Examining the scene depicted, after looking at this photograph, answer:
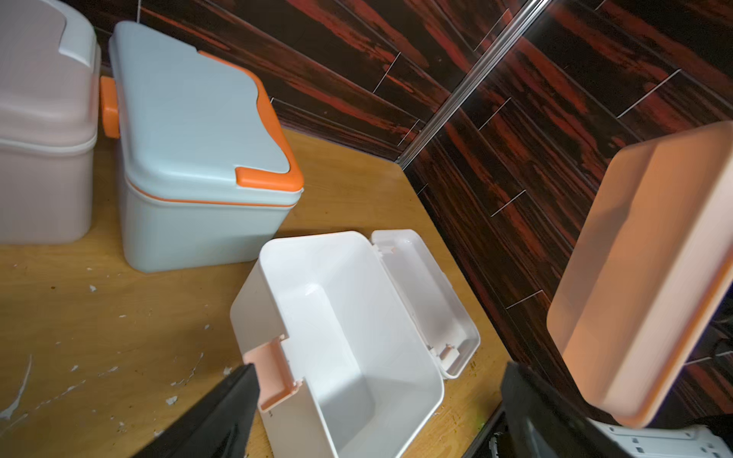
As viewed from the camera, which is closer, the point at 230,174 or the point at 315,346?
the point at 230,174

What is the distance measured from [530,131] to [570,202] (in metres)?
0.200

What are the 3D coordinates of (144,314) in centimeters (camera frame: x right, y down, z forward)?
(-24.3, 8.1, 26.9)

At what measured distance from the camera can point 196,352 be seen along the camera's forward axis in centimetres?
27.7

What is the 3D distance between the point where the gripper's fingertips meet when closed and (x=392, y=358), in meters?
0.271

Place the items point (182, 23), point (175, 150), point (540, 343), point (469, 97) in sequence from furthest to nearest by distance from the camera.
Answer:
point (469, 97)
point (540, 343)
point (182, 23)
point (175, 150)

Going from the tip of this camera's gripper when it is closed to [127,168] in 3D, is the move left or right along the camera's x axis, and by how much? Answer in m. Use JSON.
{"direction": "left", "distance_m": 0.197}

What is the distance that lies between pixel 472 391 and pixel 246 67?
2.436 feet

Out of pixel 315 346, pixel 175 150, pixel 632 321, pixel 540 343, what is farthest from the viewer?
pixel 540 343

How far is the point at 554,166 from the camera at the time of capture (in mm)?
646

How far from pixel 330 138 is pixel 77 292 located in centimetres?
60.0

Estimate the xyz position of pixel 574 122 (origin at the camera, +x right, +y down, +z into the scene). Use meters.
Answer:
(0.478, -0.247, 0.618)

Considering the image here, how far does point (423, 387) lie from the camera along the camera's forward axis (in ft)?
1.018

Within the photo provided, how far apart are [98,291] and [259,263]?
168 mm

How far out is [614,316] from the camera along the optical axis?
0.204 metres

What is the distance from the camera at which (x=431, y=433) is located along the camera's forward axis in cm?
40.1

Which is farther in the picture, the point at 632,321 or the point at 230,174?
the point at 230,174

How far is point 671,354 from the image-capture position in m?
0.174

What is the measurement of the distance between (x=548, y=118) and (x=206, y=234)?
779 mm

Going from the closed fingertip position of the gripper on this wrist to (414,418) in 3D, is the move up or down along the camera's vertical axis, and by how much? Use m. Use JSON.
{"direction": "down", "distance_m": 0.146}

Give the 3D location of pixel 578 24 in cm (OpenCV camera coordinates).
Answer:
(48.4, -46.3, 61.1)

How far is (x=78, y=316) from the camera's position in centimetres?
23.9

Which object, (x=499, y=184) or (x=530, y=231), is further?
(x=499, y=184)

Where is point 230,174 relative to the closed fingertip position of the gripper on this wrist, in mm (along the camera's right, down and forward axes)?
(-136, -101, 146)

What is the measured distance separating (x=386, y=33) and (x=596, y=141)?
528mm

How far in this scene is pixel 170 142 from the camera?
0.715ft

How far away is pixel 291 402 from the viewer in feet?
0.743
